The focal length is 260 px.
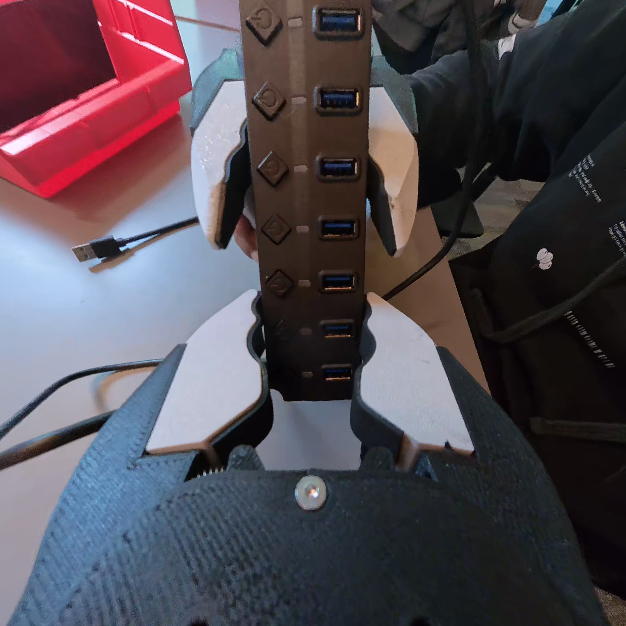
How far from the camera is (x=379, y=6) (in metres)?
0.638

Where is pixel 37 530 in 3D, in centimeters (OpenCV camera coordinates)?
(-15.5, 12.2, 14.7)

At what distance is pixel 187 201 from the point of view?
26.6 centimetres

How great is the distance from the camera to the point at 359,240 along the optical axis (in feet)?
0.346

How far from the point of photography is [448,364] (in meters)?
0.085

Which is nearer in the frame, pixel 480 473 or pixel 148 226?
pixel 480 473

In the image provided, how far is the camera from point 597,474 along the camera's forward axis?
182mm

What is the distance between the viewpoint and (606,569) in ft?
0.679

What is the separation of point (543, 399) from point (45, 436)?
1.159 feet

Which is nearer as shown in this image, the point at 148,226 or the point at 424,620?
the point at 424,620

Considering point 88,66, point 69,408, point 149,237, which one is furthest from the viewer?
point 88,66

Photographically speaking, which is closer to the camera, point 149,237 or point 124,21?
point 149,237

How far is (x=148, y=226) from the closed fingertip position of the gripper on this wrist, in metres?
0.197

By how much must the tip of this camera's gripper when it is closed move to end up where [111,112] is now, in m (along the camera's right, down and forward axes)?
(-0.180, -0.170, 0.091)

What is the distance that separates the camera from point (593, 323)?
0.193 meters

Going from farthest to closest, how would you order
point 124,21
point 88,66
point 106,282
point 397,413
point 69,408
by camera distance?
1. point 88,66
2. point 124,21
3. point 106,282
4. point 69,408
5. point 397,413

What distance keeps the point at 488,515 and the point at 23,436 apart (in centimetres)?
24.6

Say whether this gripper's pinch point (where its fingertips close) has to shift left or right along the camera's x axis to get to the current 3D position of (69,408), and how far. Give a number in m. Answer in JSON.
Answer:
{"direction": "left", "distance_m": 0.162}

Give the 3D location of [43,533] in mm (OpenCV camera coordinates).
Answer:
(-151, 124, 147)

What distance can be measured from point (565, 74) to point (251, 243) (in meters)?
0.332

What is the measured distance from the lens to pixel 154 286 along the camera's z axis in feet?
0.726

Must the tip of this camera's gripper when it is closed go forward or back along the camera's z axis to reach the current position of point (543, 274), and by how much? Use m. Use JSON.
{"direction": "forward", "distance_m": 0.081}

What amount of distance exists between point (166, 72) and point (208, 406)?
351 millimetres

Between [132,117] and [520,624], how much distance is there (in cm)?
37.6

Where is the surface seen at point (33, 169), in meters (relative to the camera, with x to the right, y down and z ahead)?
(-0.216, -0.111, 0.203)

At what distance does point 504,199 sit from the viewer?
1620 millimetres

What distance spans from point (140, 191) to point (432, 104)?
0.317 meters
